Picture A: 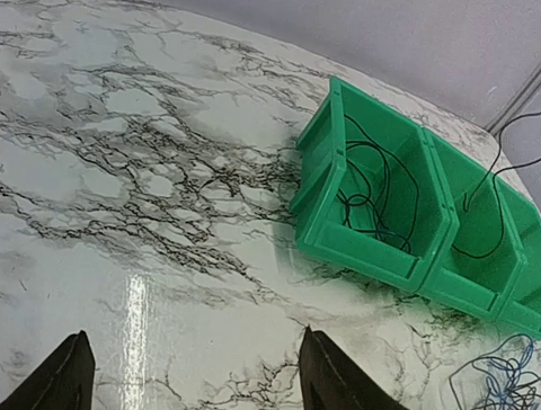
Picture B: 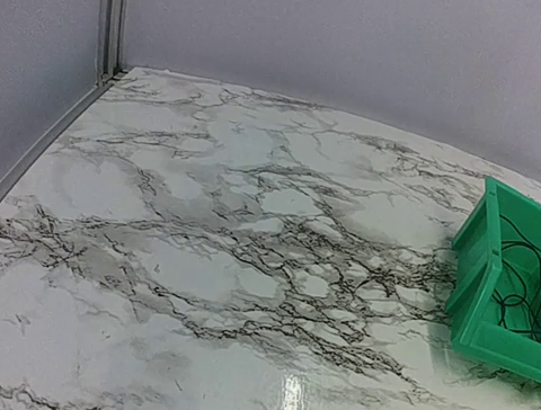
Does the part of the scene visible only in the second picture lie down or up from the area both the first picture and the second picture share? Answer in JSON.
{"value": "up"}
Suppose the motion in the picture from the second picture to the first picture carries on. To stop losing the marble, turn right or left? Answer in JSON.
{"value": "left"}
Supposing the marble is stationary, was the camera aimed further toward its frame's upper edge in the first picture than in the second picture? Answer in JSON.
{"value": "no"}
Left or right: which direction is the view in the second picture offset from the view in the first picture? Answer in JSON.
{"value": "left"}
